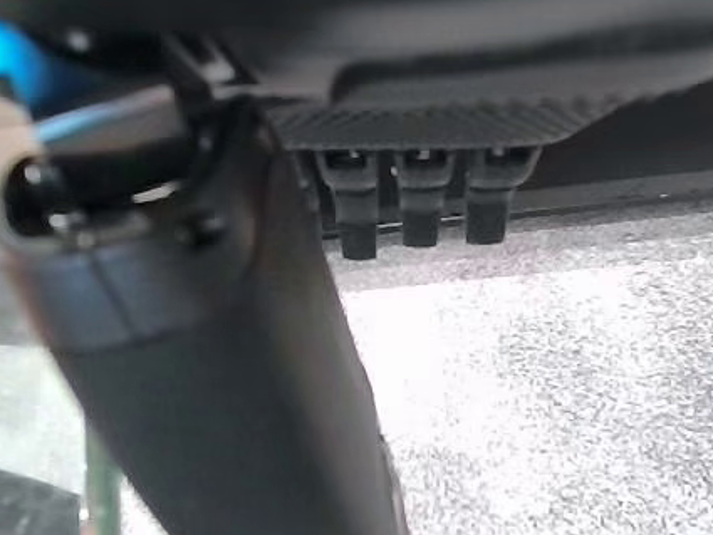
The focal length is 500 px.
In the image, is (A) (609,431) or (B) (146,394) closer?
(B) (146,394)

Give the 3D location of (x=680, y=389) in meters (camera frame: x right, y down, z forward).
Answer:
(0.291, 0.110, 0.440)

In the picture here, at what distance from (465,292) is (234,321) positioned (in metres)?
0.51

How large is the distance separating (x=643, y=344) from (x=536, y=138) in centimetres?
47.2

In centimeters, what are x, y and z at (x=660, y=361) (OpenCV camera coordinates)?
(28.5, 8.8, 46.1)

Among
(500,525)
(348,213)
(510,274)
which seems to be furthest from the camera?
(510,274)

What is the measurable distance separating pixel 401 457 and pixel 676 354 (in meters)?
0.28

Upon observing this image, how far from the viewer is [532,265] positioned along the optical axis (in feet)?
1.85

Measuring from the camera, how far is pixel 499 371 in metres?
0.48

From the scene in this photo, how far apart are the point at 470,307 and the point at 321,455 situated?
0.48 m

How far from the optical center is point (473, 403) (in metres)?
0.46

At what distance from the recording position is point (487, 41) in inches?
2.18

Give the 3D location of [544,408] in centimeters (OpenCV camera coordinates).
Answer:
(17.0, 12.7, 44.7)

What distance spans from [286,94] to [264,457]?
1.89 inches

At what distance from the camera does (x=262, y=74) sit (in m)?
0.06

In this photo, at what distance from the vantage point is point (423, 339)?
1.694ft

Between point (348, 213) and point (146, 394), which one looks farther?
point (348, 213)

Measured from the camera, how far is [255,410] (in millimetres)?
66

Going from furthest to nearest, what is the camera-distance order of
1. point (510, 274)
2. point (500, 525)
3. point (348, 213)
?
1. point (510, 274)
2. point (500, 525)
3. point (348, 213)

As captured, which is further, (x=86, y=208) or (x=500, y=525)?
(x=500, y=525)

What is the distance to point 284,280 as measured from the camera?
0.07 meters

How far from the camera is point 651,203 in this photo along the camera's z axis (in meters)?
0.60
